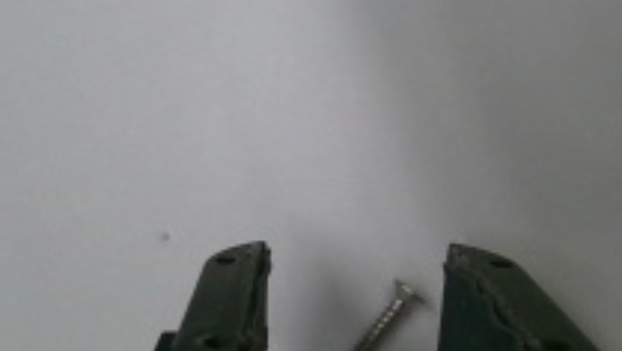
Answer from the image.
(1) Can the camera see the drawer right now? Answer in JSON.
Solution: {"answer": false}
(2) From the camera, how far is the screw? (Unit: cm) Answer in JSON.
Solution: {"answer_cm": 11.7}
